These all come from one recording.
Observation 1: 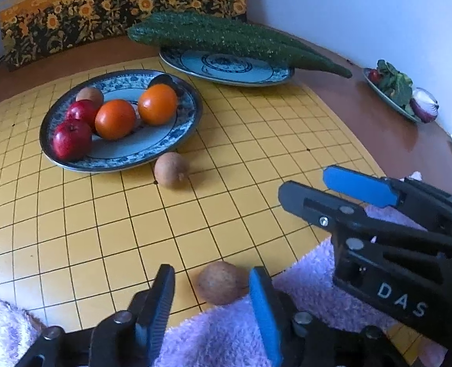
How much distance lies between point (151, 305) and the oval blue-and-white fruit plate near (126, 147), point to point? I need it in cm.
The segment joining point (151, 305) and the oval blue-and-white fruit plate near (126, 147) has a length of 13.4cm.
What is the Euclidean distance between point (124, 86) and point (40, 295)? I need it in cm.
In the real scene, point (124, 86) and point (40, 295) are separated by 21.3cm, point to point.
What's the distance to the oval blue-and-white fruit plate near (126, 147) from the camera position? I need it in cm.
From where the picture was taken, the oval blue-and-white fruit plate near (126, 147) is about 17.7cm away.
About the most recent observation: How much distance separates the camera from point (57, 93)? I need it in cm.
The estimated depth of point (57, 93) from the camera is 22.1cm.
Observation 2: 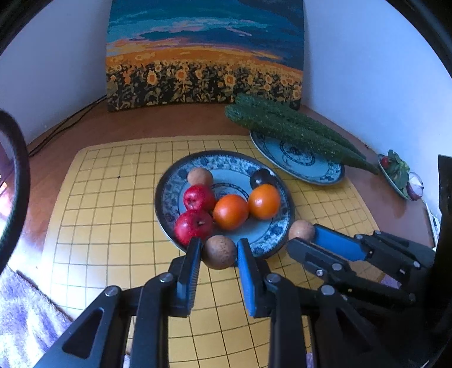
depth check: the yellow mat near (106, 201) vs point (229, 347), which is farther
Of the yellow mat near (106, 201) and point (229, 347), the more distant from the viewpoint is the yellow mat near (106, 201).
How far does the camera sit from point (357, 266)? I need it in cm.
Along the camera's viewing axis, point (357, 266) is 16.5cm out.
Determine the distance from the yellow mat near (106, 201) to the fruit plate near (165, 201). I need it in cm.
The fruit plate near (165, 201) lies at a distance from the yellow mat near (106, 201) of about 7.4cm.
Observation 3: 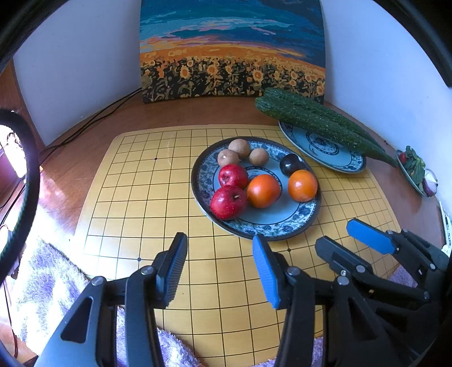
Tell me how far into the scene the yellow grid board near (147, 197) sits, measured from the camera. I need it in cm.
Relative to the camera, the yellow grid board near (147, 197) sits at a depth of 18.1cm.
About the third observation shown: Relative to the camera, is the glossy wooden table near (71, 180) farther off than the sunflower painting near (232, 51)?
no
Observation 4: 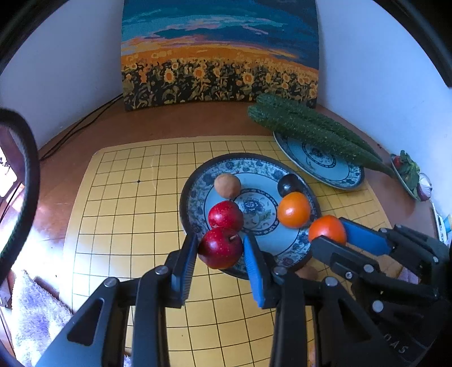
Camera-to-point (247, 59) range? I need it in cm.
The depth at point (247, 59) is 29.6cm.
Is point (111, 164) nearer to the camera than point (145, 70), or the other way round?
Weighing point (145, 70) against point (111, 164) for camera distance, the nearer is point (111, 164).
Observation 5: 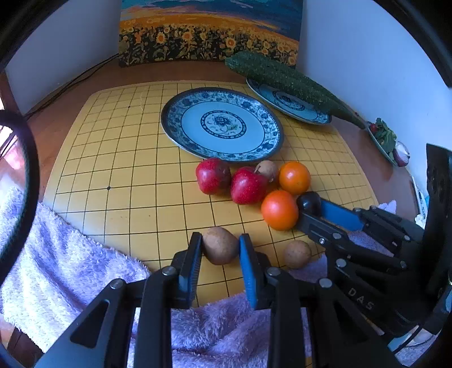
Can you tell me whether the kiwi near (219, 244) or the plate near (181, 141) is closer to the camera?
Comparing the kiwi near (219, 244) with the plate near (181, 141), the nearer to the camera is the kiwi.
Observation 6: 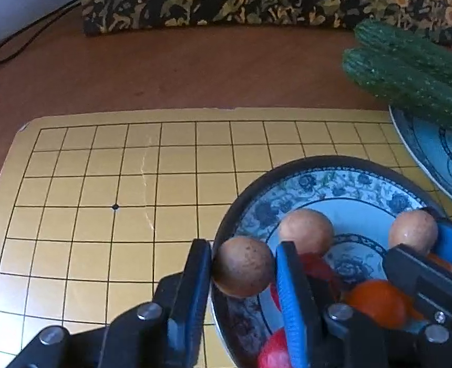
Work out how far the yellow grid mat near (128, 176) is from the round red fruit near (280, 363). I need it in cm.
Taking depth into account, the yellow grid mat near (128, 176) and the round red fruit near (280, 363) are 13.6cm apart.
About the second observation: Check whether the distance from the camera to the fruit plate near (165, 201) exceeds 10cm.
yes
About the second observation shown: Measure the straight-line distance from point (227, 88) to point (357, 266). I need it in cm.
Point (357, 266) lies at a distance from point (227, 88) of about 41.6cm.
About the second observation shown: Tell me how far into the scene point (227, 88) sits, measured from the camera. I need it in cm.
The distance from the camera to point (227, 88) is 37.7cm.
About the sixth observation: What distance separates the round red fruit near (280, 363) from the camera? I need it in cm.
The round red fruit near (280, 363) lies at roughly 10.5cm from the camera.
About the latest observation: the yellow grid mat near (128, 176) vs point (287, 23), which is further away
Out of the yellow grid mat near (128, 176) and point (287, 23), the one further from the camera is point (287, 23).
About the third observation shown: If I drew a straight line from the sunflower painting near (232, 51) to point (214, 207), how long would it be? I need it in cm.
Point (214, 207) lies at a distance from the sunflower painting near (232, 51) of about 37.3cm.
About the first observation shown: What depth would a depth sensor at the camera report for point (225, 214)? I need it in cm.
Point (225, 214) is at a depth of 16.1cm.
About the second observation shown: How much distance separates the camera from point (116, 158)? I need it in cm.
Looking through the camera, point (116, 158) is about 21.8cm away.
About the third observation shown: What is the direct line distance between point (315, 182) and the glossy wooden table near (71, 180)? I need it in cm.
The vector from point (315, 182) to the glossy wooden table near (71, 180) has a length of 33.6cm.
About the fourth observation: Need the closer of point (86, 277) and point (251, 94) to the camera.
From the camera's viewpoint, the closer of point (86, 277) and point (251, 94) is point (86, 277).
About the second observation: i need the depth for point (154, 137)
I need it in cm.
From the lens, point (154, 137) is about 26.6cm away.
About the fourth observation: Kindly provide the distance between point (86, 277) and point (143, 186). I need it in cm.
Going straight from point (86, 277) to point (143, 186) covers 12.2cm.
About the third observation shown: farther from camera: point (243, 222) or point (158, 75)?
Of the two, point (243, 222) and point (158, 75), the farther is point (158, 75).
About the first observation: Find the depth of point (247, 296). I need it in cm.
The camera sees point (247, 296) at a depth of 12.0cm.
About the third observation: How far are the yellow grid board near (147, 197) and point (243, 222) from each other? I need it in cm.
Going straight from the yellow grid board near (147, 197) to point (243, 222) covers 10.7cm.
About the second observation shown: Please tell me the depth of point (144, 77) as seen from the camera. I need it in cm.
The distance from the camera to point (144, 77) comes out to 30.5cm.
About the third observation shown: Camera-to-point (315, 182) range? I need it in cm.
The camera is separated from point (315, 182) by 16.3cm.
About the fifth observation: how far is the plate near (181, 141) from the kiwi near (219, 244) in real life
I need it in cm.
In the real scene, the kiwi near (219, 244) and the plate near (181, 141) are separated by 10.7cm, point to point.
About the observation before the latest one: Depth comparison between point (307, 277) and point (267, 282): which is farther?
Of point (307, 277) and point (267, 282), the one farther from the camera is point (307, 277).
